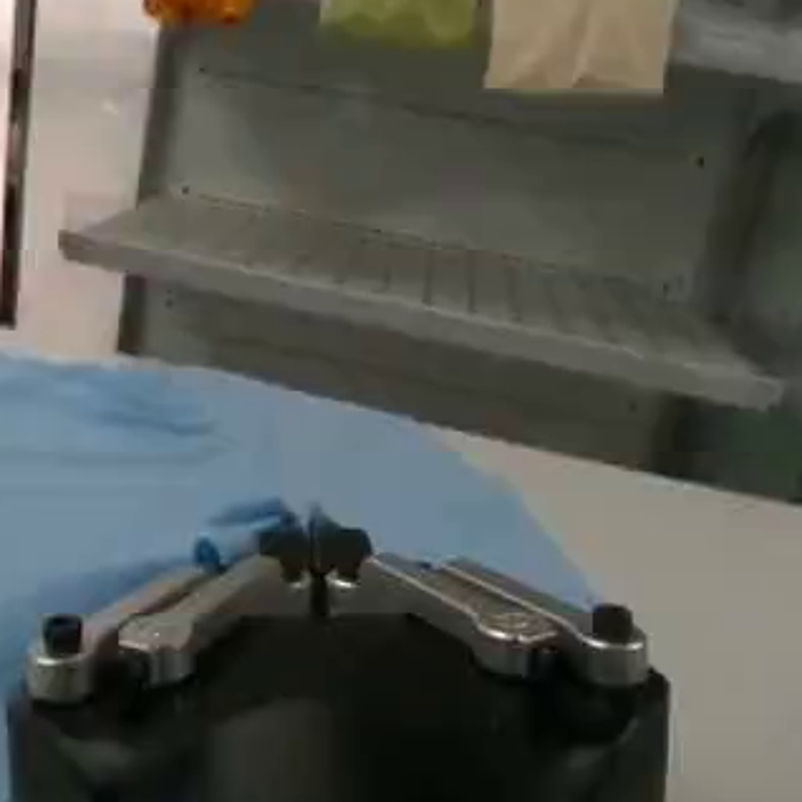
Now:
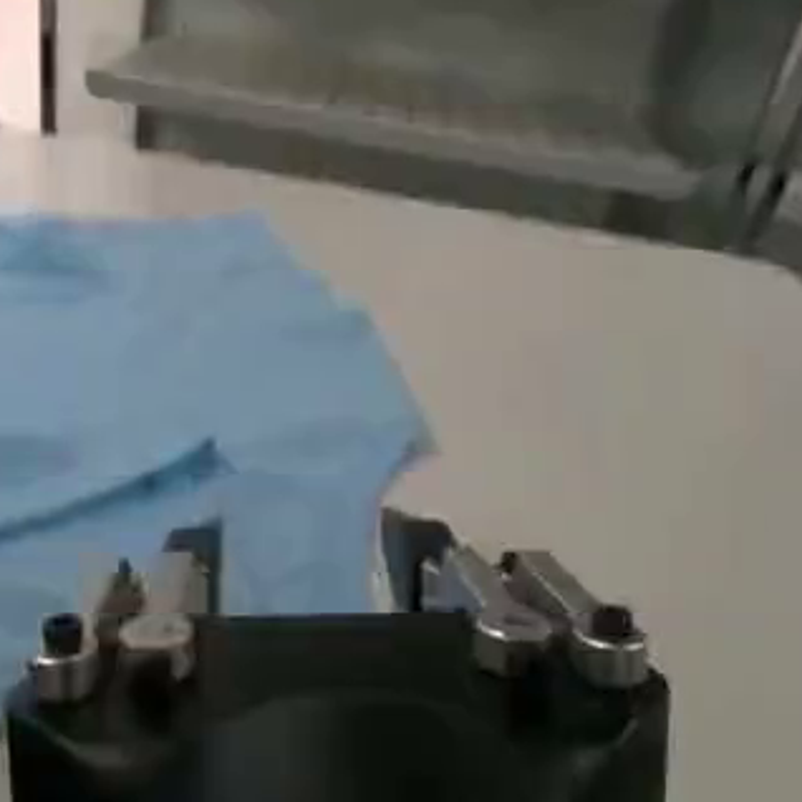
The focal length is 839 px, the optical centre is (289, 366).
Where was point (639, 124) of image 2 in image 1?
[695, 316]
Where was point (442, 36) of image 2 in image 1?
[467, 211]
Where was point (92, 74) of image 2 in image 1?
[66, 236]
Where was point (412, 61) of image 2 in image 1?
[433, 236]
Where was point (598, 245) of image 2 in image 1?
[718, 511]
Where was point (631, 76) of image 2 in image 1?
[681, 262]
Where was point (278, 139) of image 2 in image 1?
[281, 314]
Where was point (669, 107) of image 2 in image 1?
[727, 297]
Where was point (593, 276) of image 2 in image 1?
[728, 573]
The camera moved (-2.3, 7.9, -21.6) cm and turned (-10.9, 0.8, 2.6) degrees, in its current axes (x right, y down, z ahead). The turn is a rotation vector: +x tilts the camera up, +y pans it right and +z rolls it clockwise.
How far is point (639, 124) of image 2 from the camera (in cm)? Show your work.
In image 1: (695, 316)
Lens distortion: small
Without the rotation = (695, 316) rotated by (10.9, -0.8, -2.6) degrees = (687, 134)
Parallax in x = 687 - 639 = 48 px
Pixels from centre = 687 - 289 = 398 px
Depth = (focal length * move right - pixels from centre * move ahead) / parallax = (839 * (-2.3) - 398 * (-21.6)) / 48 = (-1929.7 - (-8596.8)) / 48 = 6667.1 / 48 = 138.9 cm
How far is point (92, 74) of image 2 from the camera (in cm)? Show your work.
In image 1: (66, 236)
Lens distortion: small
Without the rotation = (66, 236) rotated by (10.9, -0.8, -2.6) degrees = (32, 76)
Parallax in x = 32 - 92 = -60 px
Pixels from centre = 32 - 289 = -257 px
Depth = (focal length * move right - pixels from centre * move ahead) / parallax = (839 * (-2.3) - (-257) * (-21.6)) / (-60) = (-1929.7 - 5551.2) / (-60) = -7480.9 / (-60) = 124.7 cm
